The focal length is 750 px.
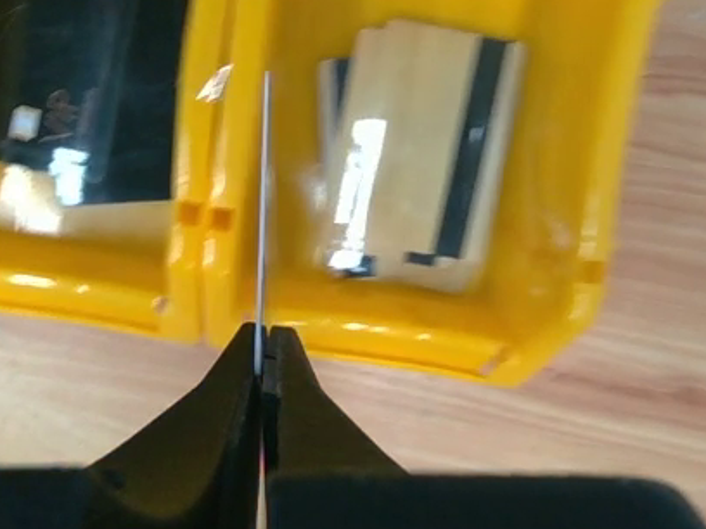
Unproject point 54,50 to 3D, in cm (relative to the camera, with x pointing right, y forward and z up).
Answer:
(-11.2, 26.9, 8.0)

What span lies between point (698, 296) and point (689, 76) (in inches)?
3.52

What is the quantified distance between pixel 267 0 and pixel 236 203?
0.06 m

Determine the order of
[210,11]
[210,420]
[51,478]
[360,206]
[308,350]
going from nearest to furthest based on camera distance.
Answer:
[51,478] < [210,420] < [210,11] < [308,350] < [360,206]

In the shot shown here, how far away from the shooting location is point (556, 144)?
25.2cm

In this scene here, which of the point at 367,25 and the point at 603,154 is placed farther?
the point at 367,25

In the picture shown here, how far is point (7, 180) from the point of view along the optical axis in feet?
0.93

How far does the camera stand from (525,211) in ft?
0.89

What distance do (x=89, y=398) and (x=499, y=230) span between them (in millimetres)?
183

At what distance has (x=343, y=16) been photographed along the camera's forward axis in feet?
0.92

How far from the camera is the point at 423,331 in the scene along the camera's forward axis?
267 mm

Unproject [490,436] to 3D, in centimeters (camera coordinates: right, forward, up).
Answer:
(5.8, 32.5, -7.3)

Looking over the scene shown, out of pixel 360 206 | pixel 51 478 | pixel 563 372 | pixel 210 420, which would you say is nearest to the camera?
pixel 51 478

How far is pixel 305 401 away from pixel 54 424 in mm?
247

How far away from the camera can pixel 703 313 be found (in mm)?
319

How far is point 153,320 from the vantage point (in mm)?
262

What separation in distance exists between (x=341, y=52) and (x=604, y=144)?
0.11 metres

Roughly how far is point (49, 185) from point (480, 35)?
0.18 metres

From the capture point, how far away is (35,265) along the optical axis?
259mm

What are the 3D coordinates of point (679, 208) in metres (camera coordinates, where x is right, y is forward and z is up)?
(0.131, 0.308, 0.023)

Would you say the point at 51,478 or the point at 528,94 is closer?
the point at 51,478

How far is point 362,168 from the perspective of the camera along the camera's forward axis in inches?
11.37

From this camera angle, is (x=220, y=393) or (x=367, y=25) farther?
(x=367, y=25)
